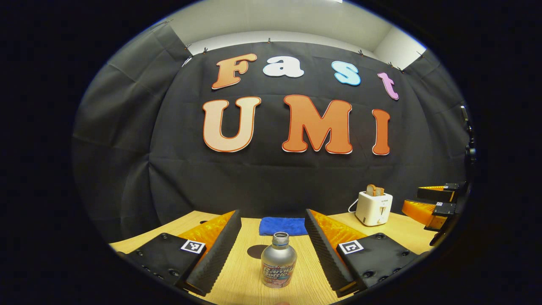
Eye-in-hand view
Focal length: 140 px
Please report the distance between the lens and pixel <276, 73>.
~22 inches
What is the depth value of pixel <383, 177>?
~20 inches
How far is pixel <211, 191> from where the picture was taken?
~22 inches
